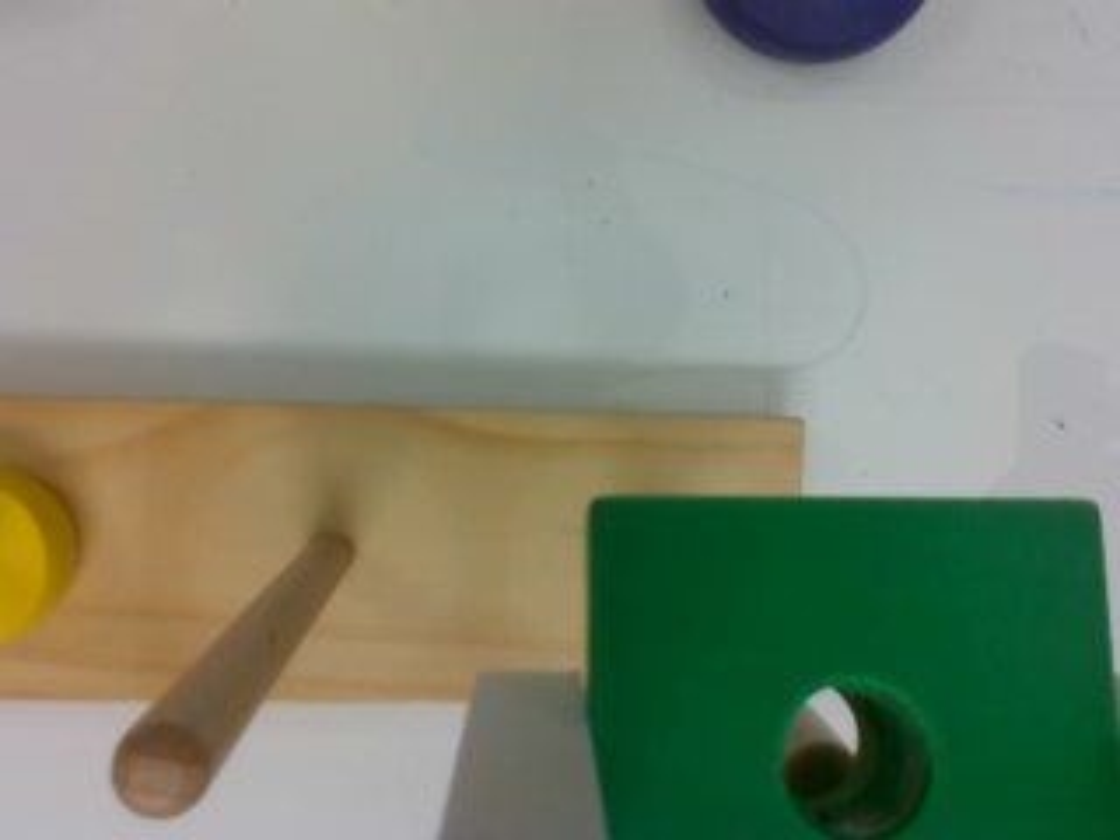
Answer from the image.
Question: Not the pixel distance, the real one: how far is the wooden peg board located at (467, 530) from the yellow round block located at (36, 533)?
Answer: 11.5 cm

